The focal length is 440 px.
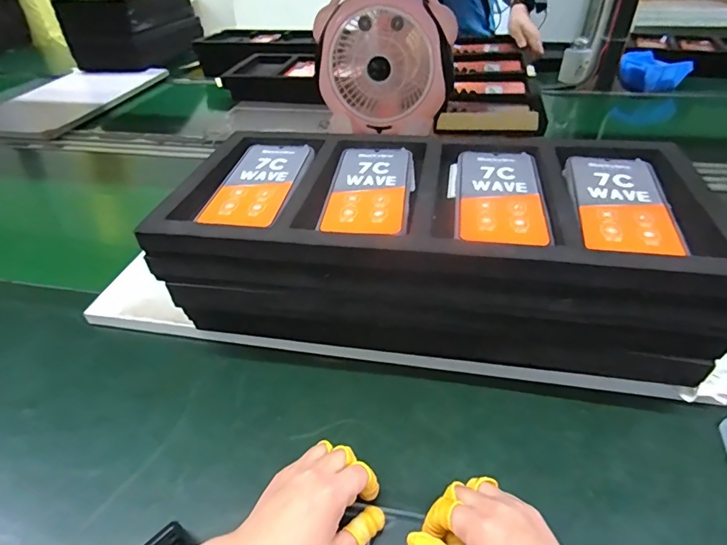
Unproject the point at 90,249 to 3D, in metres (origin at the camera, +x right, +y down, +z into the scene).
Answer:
(-0.864, -0.072, 1.394)

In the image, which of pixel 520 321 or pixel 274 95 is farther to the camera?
pixel 274 95

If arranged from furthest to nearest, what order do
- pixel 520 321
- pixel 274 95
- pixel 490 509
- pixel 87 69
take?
pixel 87 69 → pixel 274 95 → pixel 520 321 → pixel 490 509

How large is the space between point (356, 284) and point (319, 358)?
0.148 meters

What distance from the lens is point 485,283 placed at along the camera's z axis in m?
0.342

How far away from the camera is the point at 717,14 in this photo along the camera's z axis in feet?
5.336

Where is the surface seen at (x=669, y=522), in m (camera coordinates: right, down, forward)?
(0.238, 0.195, 0.343)

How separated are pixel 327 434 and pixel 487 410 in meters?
0.154

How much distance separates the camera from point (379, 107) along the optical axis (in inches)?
35.38

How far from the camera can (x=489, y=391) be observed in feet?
1.438

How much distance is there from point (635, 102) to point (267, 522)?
50.91 inches

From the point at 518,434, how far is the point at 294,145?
38.5 cm

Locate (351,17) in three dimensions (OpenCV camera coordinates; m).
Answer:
(-0.021, -0.445, 0.768)

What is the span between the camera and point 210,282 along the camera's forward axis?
400 millimetres

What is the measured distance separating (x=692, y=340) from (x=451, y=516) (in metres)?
0.231

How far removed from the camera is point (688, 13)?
1.665 m

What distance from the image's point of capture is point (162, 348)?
0.505 m

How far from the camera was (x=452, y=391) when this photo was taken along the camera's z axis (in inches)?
17.16

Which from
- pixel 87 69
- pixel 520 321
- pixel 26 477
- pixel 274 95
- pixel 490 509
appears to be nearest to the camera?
pixel 490 509

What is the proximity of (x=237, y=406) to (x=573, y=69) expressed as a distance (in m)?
1.181

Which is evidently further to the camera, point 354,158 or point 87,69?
point 87,69

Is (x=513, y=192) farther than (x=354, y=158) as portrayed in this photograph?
No

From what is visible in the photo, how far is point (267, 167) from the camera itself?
0.473m
